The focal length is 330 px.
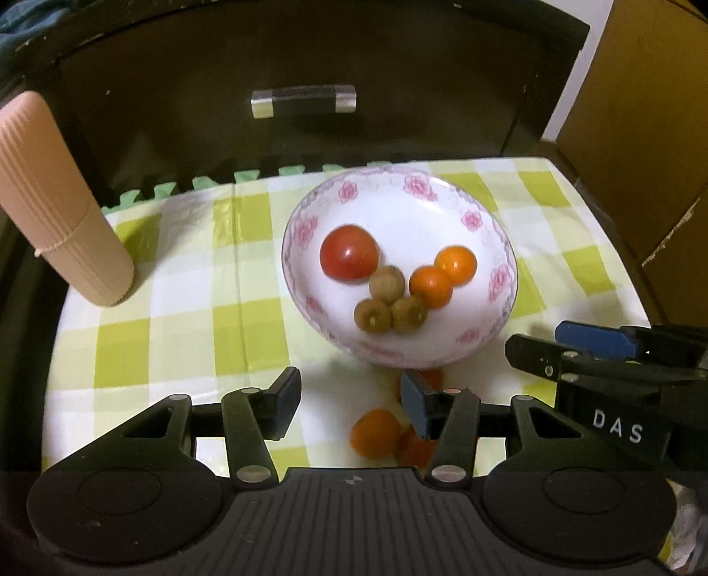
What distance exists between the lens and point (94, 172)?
0.833ft

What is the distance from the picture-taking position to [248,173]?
1.012 feet

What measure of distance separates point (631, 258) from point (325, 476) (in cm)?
84.0

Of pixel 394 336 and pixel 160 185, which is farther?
pixel 160 185

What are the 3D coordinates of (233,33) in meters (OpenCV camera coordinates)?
(-0.093, -0.208, 0.185)

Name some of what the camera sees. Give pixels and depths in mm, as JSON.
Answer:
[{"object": "checked tablecloth", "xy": [186, 310], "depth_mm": 238}, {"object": "orange cherry tomato", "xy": [375, 432], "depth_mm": 187}]

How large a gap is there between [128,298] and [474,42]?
0.377 metres

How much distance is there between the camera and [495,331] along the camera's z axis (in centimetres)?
21.2

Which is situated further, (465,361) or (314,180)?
(314,180)

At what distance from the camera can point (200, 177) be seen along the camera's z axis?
304 millimetres

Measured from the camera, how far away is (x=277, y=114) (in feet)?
0.811

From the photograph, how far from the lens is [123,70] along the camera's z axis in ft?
0.583

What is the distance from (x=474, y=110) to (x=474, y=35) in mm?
86

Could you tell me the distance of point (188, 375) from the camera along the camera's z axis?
214 mm

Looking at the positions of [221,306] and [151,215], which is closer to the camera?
[221,306]

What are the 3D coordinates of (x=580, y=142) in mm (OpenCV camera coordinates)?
(615, -419, 657)

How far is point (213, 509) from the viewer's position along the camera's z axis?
0.047 metres

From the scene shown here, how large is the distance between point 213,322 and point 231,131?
177mm
